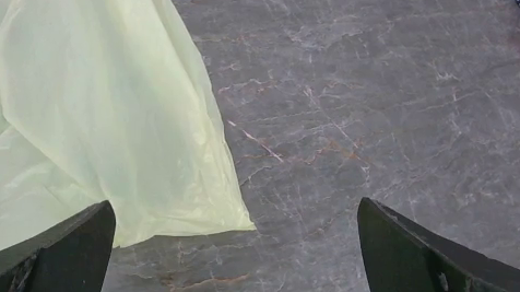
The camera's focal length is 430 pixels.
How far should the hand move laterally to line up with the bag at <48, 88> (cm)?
left by 15.2
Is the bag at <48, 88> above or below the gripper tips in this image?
above
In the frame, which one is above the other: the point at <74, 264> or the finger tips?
the finger tips
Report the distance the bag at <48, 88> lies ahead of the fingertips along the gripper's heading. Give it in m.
0.182
